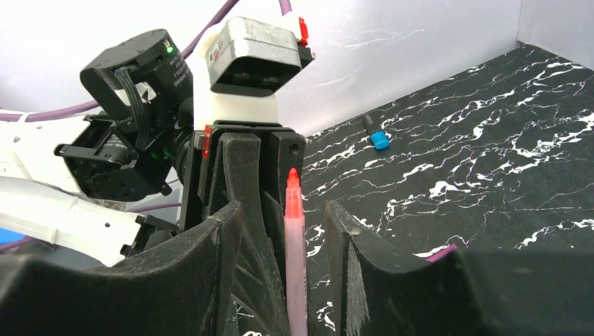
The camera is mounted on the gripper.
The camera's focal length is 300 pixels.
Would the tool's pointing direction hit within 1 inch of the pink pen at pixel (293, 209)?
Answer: yes
